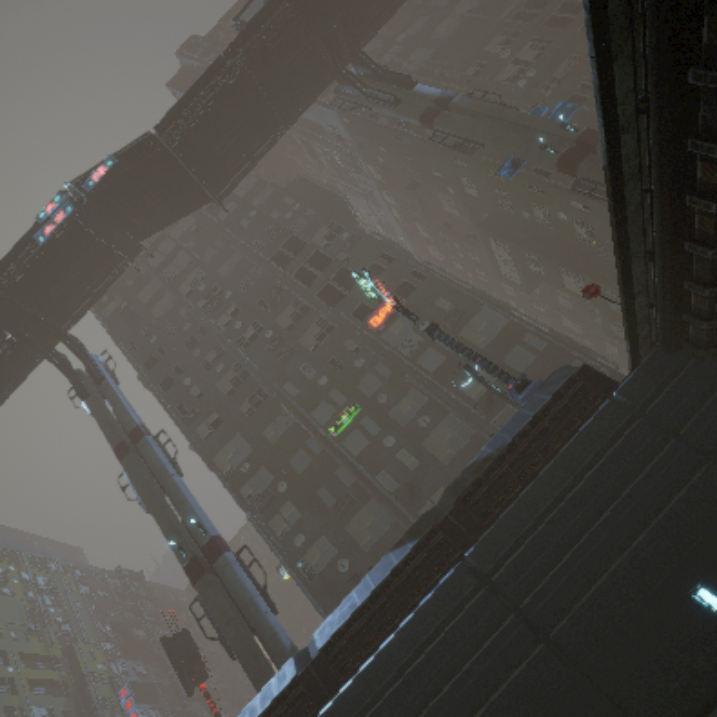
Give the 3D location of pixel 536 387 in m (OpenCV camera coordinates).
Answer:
(5.49, 0.97, 18.56)

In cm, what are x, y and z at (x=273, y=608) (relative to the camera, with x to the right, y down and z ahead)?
(-345, 1000, 2228)

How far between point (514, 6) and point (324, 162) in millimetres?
20200

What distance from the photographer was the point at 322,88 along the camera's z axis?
37.0 metres

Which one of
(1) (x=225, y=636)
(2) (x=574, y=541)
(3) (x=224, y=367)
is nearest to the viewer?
(2) (x=574, y=541)

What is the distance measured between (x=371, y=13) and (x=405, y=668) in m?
35.3

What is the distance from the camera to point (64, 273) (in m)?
34.2

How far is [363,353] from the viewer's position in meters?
35.5

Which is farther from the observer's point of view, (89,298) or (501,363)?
(89,298)

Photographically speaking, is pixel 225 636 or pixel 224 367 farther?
pixel 224 367

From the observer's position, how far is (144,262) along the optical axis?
168 ft

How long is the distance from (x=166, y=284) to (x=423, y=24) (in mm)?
29604

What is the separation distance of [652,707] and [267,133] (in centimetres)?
3297

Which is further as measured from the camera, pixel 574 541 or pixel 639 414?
pixel 639 414

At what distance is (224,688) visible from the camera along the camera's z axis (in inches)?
2926

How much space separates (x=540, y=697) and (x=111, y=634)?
2595 inches

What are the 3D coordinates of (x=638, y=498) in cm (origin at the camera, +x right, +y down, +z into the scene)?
(689, 352, 1473)

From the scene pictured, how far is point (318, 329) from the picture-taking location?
38134mm

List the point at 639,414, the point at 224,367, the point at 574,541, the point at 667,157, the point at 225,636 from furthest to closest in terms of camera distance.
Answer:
the point at 224,367 → the point at 225,636 → the point at 639,414 → the point at 574,541 → the point at 667,157

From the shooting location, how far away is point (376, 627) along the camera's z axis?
1613 cm

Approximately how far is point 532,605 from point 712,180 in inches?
398

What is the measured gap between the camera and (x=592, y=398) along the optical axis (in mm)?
17212

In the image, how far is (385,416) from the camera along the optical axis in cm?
3258
